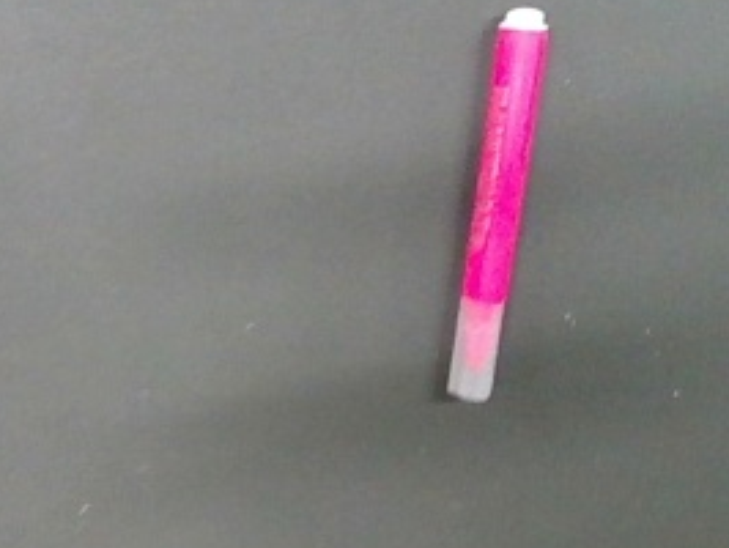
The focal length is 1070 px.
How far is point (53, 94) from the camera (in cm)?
35.1
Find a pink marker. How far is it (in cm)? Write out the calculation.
Location: (500, 206)
Opposite edges: (465, 401), (526, 9)
Span in the image = √((526 − 465)² + (401 − 9)²) = 397 px
Actual span ≈ 13.6 cm
Depth = focal length × actual span ÷ span in the image = 1070 × 13.6 ÷ 397 = 36.7 cm
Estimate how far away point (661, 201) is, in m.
0.37
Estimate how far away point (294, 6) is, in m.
0.34
